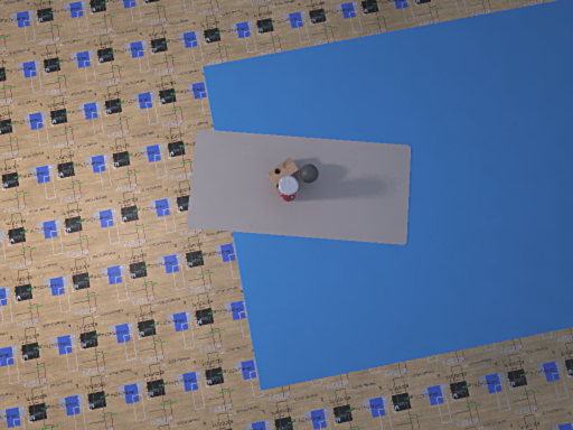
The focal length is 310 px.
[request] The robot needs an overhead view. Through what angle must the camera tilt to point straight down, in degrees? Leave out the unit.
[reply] 5
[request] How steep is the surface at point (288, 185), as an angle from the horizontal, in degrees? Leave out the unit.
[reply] 0
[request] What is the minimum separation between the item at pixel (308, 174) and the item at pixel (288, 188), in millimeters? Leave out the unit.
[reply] 28
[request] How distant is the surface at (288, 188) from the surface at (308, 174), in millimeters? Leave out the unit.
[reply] 113
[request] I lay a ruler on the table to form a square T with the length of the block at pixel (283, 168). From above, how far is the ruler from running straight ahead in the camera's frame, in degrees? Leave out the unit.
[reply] 35
